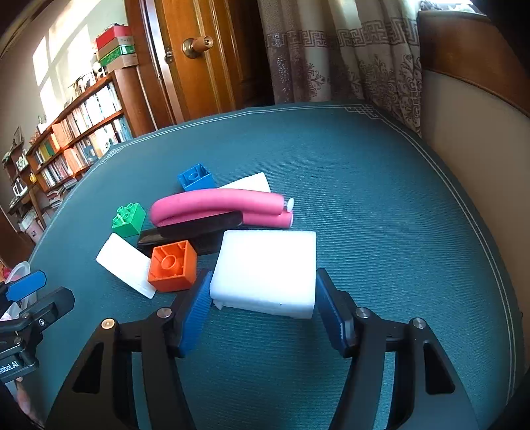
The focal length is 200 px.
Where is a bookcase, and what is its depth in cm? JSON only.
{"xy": [111, 114], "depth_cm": 89.4}
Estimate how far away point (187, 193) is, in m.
0.14
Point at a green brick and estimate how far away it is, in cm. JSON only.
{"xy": [128, 221], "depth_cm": 18.0}
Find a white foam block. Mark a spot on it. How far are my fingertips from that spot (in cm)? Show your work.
Where the fingertips would meet: pixel (263, 276), depth ≈ 12.9 cm
White foam block: pixel (265, 271), depth ≈ 11.1 cm
Forward = object depth - fingertip depth = 11.1 - 12.9 = -1.8 cm
Right of the fingertips ≈ 0.1 cm
Down from the fingertips ≈ -0.8 cm
Total distance = sqrt(forward^2 + right^2 + down^2) = sqrt((-1.8)^2 + 0.1^2 + (-0.8)^2) = 2.0 cm
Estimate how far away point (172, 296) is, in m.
0.14
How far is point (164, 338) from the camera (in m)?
0.06
